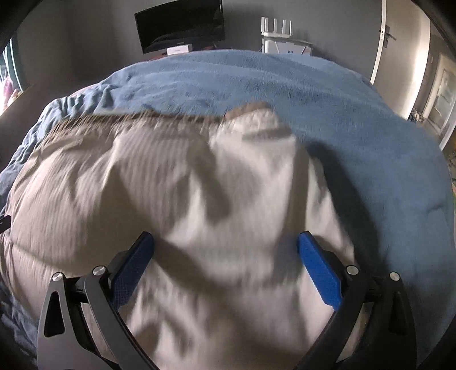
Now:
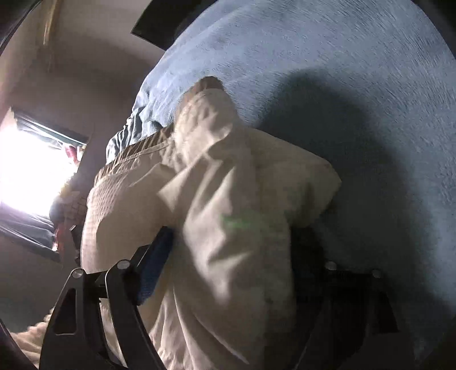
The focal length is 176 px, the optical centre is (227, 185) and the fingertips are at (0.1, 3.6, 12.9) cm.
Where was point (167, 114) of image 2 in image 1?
[171, 105]
